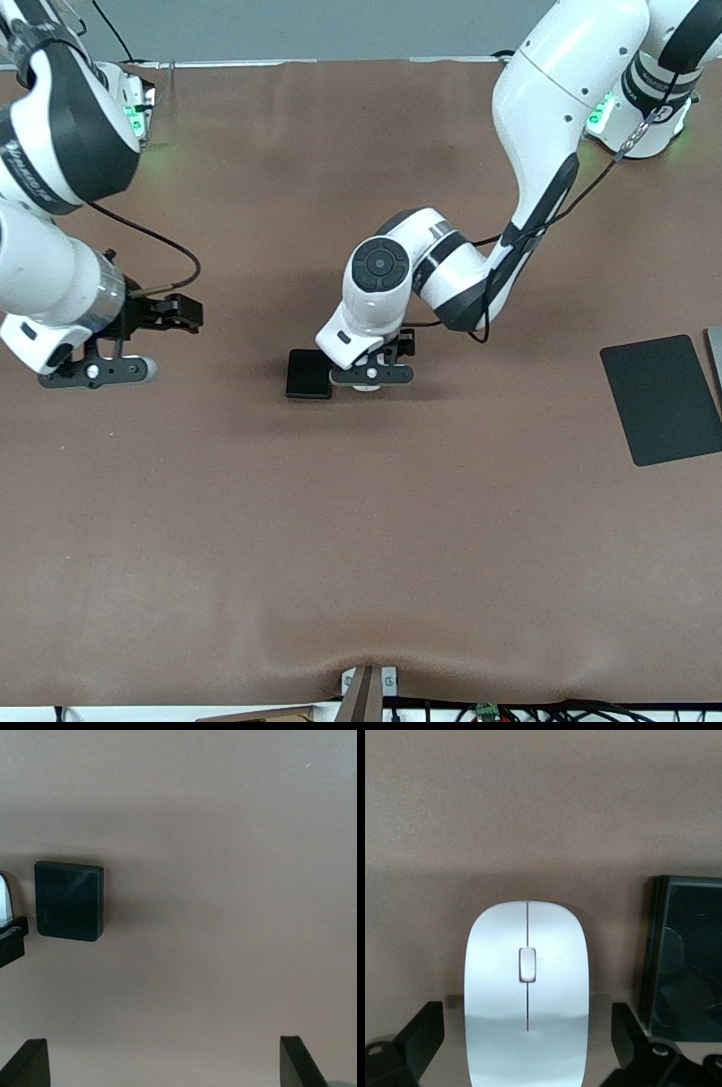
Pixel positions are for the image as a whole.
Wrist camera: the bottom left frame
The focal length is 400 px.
1. What is the separation between the fingertips and the phone located at <71, 901>? Don't use digits.
Two hundred eighty-five millimetres.
